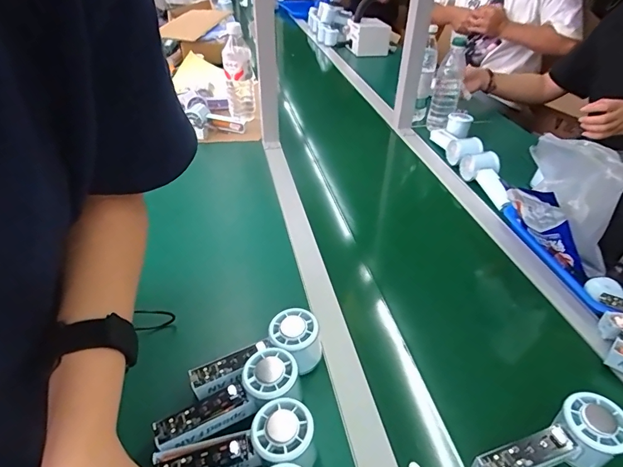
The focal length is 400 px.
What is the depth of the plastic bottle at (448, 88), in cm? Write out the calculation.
Endpoints: (456, 33), (440, 128)
Physical size ≈ 23.1 cm
Size in pixels = √((456 − 440)² + (128 − 33)²) = 96 px
Distance from the camera = focal length × physical size / size in pixels = 400 × 23.1 / 96 = 96.2 cm
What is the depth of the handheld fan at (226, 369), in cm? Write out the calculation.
Endpoints: (188, 372), (320, 341)
Physical size ≈ 15.6 cm
Size in pixels = √((320 − 188)² + (372 − 341)²) = 136 px
Distance from the camera = focal length × physical size / size in pixels = 400 × 15.6 / 136 = 45.9 cm
